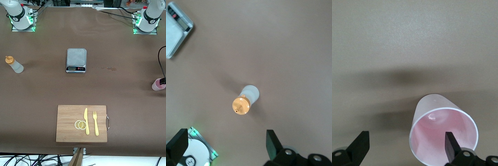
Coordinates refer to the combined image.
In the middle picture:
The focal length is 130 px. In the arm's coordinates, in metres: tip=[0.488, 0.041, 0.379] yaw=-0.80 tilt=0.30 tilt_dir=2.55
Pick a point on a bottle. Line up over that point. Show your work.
Bottle: pixel (245, 102)
Spot straight below the gripper: (261, 81)
Gap right in the picture ≈ -0.031 m
Gap up in the picture ≈ -0.038 m
Picture right, in the arm's axes = (cos(yaw), sin(yaw)) = (cos(-0.80), sin(-0.80)) = (0.697, -0.717)
Picture up, in the arm's axes = (-sin(yaw), cos(yaw)) = (0.717, 0.697)
Move = gap right × picture right + gap up × picture up = -0.031 × (0.697, -0.717) + (-0.038) × (0.717, 0.697) = (-0.049, -0.004) m
New position = tip + move = (0.488, 0.041) + (-0.049, -0.004) = (0.439, 0.037) m
Distance to move = √((-0.049)² + (-0.004)²) = 0.049 m
Lined up before the move (within 0.02 m)? 0.049 ≥ 0.02, so no
